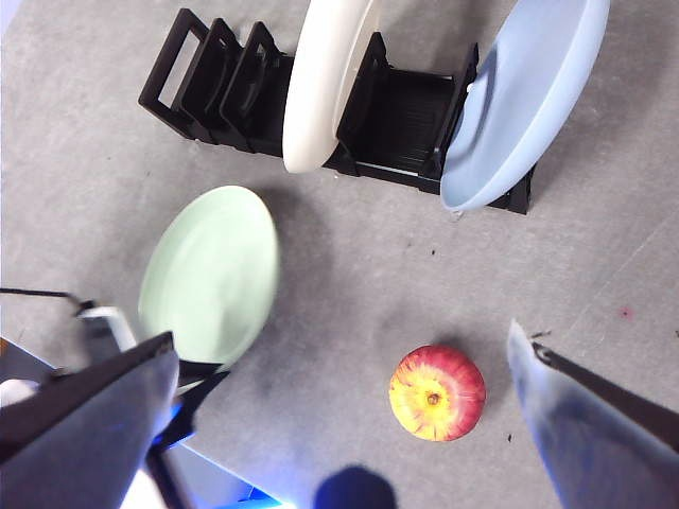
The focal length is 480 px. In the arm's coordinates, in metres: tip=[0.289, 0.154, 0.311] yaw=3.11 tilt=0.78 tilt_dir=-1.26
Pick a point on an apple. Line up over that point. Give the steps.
Apple: pixel (437, 389)
Spot straight below the gripper: (445, 397)
Gap right in the image ≈ -0.006 m
Gap up in the image ≈ 0.006 m
Image right, in the arm's axes = (cos(yaw), sin(yaw)) = (cos(3.11), sin(3.11)) = (-1.000, 0.032)
Image up, in the arm's axes = (-sin(yaw), cos(yaw)) = (-0.032, -1.000)
Move = gap right * image right + gap up * image up = -0.006 * (-1.000, 0.032) + 0.006 * (-0.032, -1.000) = (0.006, -0.006) m
Target = tip + move = (0.289, 0.154) + (0.006, -0.006) = (0.295, 0.148) m
Distance to move = sqrt(0.006^2 + (-0.006)^2) = 0.008 m
Lined up to begin with (within 0.02 m)? 0.008 < 0.02, so yes
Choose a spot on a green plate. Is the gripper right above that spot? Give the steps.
Green plate: pixel (210, 280)
Spot straight below the gripper: (445, 397)
Gap right in the image ≈ -0.245 m
Gap up in the image ≈ 0.124 m
Image right, in the arm's axes = (cos(yaw), sin(yaw)) = (cos(3.11), sin(3.11)) = (-1.000, 0.032)
Image up, in the arm's axes = (-sin(yaw), cos(yaw)) = (-0.032, -1.000)
Move = gap right * image right + gap up * image up = -0.245 * (-1.000, 0.032) + 0.124 * (-0.032, -1.000) = (0.241, -0.132) m
Target = tip + move = (0.289, 0.154) + (0.241, -0.132) = (0.530, 0.022) m
Distance to move = sqrt(0.241^2 + (-0.132)^2) = 0.275 m
Lined up (within 0.02 m)? 0.275 >= 0.02, so no
